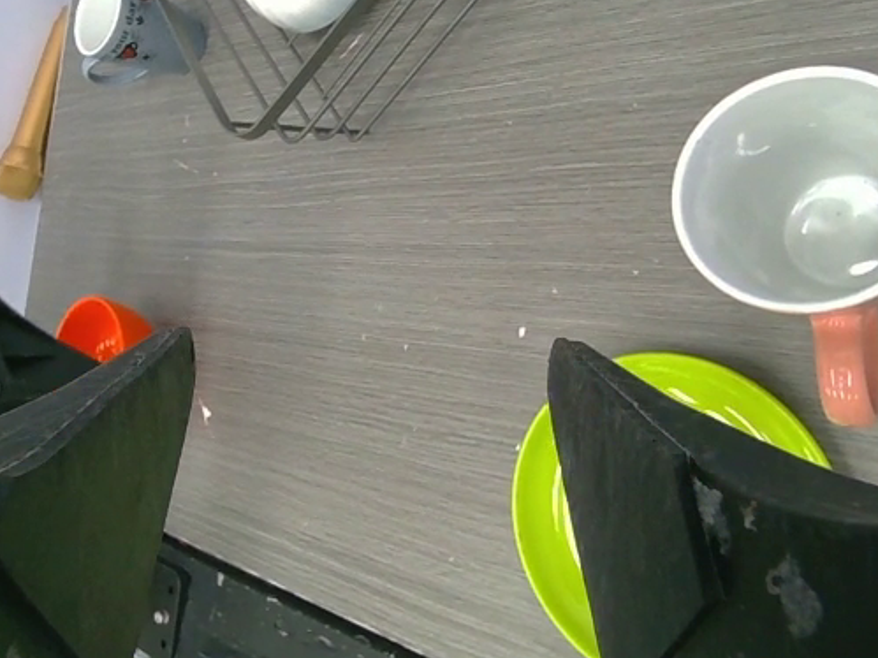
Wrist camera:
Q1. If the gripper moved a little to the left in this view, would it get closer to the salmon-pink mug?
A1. no

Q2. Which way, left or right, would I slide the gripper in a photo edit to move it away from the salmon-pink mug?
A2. left

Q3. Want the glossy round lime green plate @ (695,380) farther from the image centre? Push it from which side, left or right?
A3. left

